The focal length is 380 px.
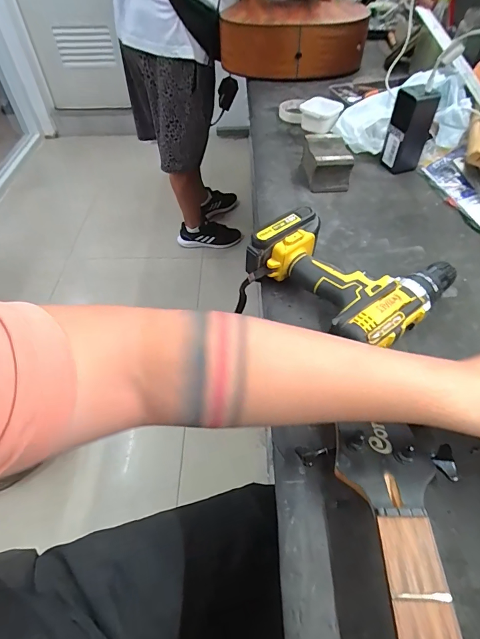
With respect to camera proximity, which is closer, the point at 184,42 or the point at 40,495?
the point at 40,495

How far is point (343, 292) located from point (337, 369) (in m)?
0.186

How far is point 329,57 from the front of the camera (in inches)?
36.71

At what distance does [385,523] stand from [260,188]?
0.553 m

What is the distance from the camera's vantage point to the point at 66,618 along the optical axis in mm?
360

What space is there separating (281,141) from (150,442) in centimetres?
83.5

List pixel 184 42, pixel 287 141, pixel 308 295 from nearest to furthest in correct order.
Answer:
pixel 308 295, pixel 287 141, pixel 184 42

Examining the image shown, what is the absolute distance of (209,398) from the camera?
0.272 meters

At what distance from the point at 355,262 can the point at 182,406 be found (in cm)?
36.2

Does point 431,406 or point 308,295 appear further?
point 308,295

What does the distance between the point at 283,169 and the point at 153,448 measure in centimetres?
80.2

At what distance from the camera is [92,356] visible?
24.6 centimetres

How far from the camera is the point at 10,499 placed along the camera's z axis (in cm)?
94.2

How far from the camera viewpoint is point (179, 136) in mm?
1234

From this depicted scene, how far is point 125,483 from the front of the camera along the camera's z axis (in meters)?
1.018

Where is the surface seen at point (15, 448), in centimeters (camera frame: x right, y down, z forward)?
(-12.9, 7.4, 21.5)

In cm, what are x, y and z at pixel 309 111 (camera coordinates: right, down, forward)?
(13.9, -41.6, 74.8)

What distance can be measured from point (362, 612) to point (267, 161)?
67.4 centimetres

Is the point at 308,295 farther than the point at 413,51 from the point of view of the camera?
No

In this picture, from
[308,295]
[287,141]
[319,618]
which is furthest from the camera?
[287,141]

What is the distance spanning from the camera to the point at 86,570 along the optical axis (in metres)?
0.423

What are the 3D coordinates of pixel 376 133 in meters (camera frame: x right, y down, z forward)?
(0.262, -0.357, 0.720)

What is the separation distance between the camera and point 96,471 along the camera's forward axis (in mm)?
1017
